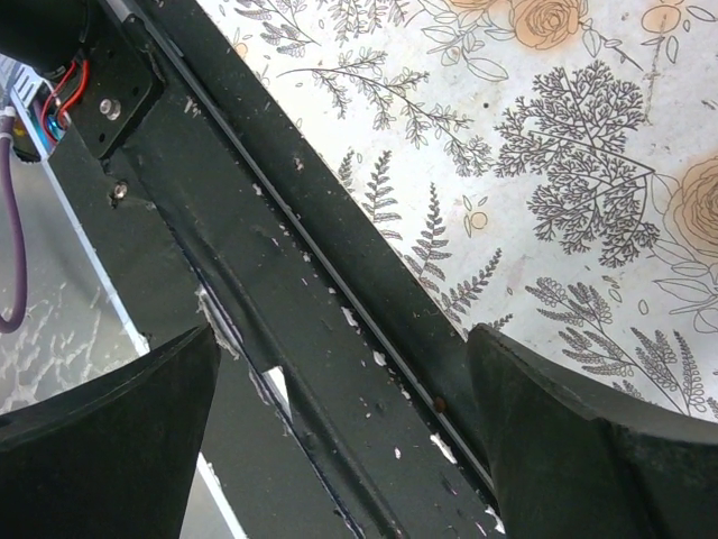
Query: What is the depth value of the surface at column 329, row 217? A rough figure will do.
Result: 25 centimeters or so.
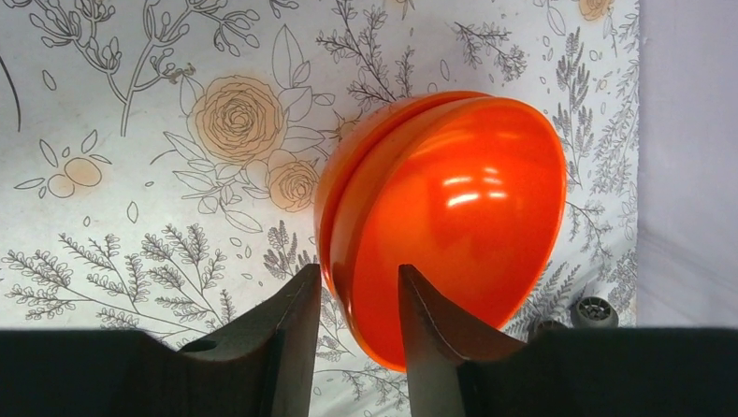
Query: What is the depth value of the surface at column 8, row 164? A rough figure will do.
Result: 15 centimeters or so.
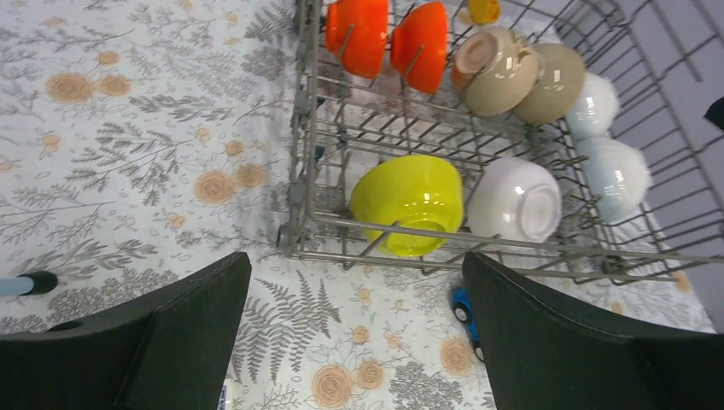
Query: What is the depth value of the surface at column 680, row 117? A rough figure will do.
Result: 65 centimeters or so.
